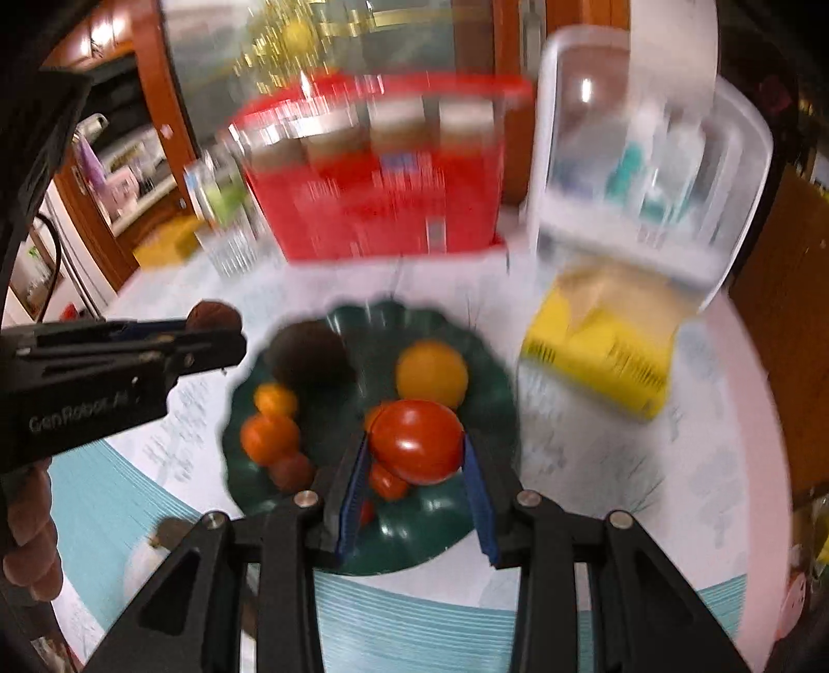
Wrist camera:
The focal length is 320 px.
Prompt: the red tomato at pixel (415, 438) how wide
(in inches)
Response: 1.3 inches

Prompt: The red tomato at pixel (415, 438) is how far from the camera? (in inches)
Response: 4.2 inches

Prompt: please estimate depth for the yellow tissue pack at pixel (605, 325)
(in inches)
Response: 8.5 inches

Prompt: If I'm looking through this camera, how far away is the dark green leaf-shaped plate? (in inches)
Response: 7.5 inches

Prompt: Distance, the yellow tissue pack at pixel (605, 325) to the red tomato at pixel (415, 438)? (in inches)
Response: 7.6 inches

